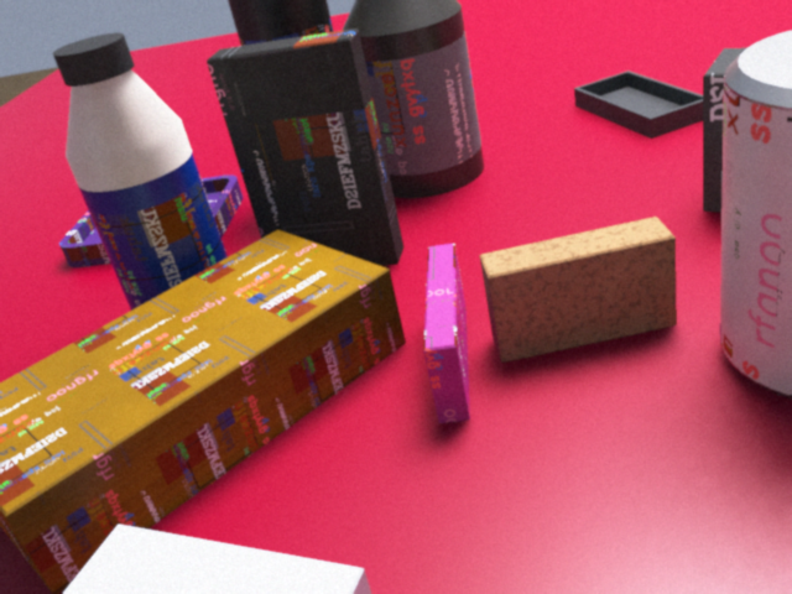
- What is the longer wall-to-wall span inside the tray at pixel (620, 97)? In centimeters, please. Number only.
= 8.0
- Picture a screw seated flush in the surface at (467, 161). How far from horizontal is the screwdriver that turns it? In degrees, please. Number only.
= 1
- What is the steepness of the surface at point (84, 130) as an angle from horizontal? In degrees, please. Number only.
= 64
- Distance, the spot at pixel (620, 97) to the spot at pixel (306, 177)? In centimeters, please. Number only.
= 26.0
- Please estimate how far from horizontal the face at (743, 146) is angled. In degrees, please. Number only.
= 90
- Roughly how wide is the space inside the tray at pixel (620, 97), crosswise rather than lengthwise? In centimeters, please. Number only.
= 3.9
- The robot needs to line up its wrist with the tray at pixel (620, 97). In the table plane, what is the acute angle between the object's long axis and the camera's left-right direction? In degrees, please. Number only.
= 69
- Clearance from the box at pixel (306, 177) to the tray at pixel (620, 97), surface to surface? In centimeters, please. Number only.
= 17.4
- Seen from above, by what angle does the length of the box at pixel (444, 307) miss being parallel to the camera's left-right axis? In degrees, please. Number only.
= 87
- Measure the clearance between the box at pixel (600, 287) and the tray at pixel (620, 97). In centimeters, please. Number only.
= 17.9
